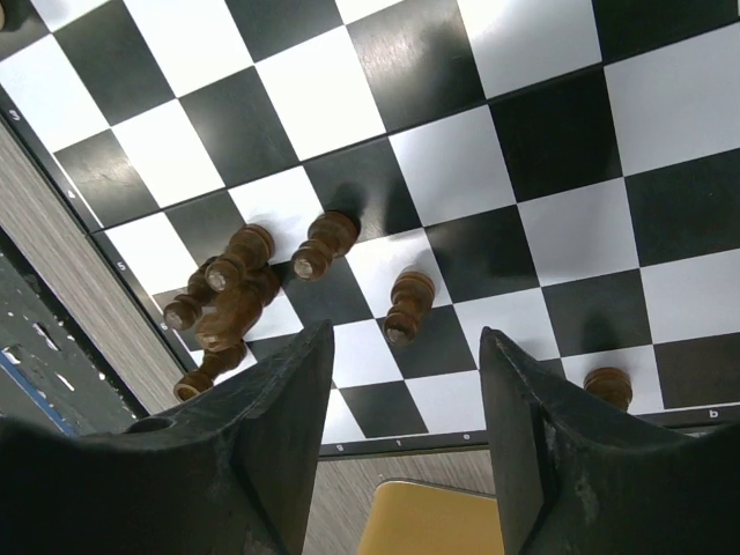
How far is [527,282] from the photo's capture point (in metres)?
0.166

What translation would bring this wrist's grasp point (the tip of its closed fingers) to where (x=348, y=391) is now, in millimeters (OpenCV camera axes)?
(-19, 32, 69)

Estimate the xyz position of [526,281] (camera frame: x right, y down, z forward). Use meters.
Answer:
(0.053, 0.001, 0.166)

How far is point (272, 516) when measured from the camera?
8.8 cm

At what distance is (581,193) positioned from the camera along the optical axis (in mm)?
145

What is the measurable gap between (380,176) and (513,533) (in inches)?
4.28

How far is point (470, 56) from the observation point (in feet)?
0.442

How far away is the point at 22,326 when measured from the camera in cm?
28.7

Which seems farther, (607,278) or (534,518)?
(607,278)

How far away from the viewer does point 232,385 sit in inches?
3.87

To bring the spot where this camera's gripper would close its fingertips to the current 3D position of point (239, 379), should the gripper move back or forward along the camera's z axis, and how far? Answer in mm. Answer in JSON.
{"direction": "back", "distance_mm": 47}

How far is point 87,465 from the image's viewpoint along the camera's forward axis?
0.147ft

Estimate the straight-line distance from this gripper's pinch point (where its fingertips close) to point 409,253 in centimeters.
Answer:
3.5

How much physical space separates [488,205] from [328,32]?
0.069 m

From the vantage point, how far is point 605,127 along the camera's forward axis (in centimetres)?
13.4

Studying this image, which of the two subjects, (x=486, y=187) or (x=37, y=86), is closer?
(x=486, y=187)

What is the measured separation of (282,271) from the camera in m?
0.193

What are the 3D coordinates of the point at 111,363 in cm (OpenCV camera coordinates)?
(-14.0, 4.7, 28.3)

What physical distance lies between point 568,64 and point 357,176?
71mm

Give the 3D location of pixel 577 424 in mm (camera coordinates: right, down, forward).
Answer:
(31, 22, 72)

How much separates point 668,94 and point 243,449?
0.132m

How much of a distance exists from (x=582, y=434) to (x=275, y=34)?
13.5 cm

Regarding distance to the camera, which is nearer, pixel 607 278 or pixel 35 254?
pixel 607 278

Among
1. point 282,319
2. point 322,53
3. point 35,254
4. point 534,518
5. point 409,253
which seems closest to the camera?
point 534,518

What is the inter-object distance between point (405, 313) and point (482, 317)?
0.033m

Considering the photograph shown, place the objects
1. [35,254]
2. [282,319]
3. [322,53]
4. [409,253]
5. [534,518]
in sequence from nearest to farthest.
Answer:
[534,518] → [322,53] → [409,253] → [282,319] → [35,254]

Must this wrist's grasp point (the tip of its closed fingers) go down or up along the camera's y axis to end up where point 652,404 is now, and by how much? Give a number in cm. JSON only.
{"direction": "down", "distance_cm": 3.0}
